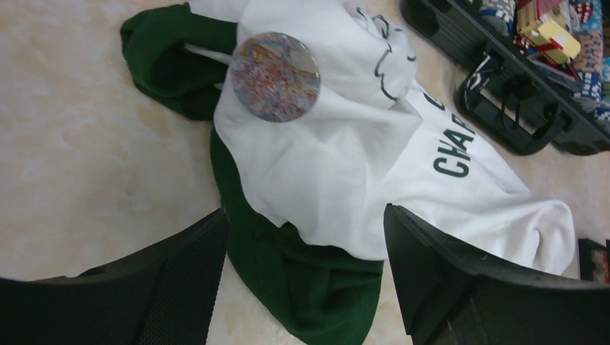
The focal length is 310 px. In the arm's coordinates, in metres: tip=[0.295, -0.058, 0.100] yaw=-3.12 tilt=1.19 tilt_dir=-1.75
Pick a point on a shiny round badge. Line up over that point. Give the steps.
Shiny round badge: pixel (274, 66)
Where the gripper would land: (269, 225)
Error right in the image ≈ -0.026 m
Error up in the image ≈ 0.065 m
Image right, in the arm's axes = (cos(yaw), sin(yaw)) = (cos(-3.12), sin(-3.12)) = (-1.000, -0.022)
Image up, in the arm's axes = (-sin(yaw), cos(yaw)) = (0.022, -1.000)
Move = error right × image right + error up × image up = -0.026 × (-1.000, -0.022) + 0.065 × (0.022, -1.000) = (0.027, -0.064) m
Goal = tip + move = (0.295, -0.058) + (0.027, -0.064) = (0.322, -0.122) m
Length of the move = √(0.027² + (-0.064)²) = 0.069 m
Lined up to begin with (within 0.02 m)? 0.069 ≥ 0.02, so no
